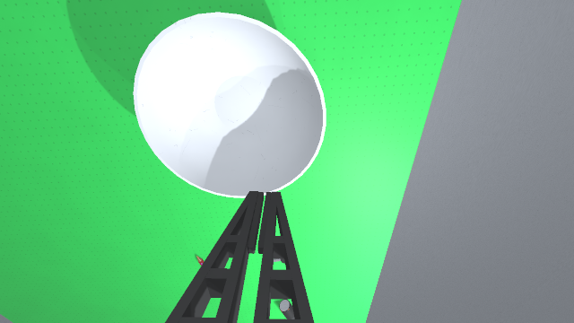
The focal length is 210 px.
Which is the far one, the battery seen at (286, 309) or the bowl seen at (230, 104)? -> the battery
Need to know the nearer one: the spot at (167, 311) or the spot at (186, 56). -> the spot at (186, 56)
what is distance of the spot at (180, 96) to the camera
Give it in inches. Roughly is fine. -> about 9 inches
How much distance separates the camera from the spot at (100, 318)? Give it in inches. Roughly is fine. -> about 20 inches
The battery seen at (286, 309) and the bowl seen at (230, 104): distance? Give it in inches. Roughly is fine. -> about 18 inches
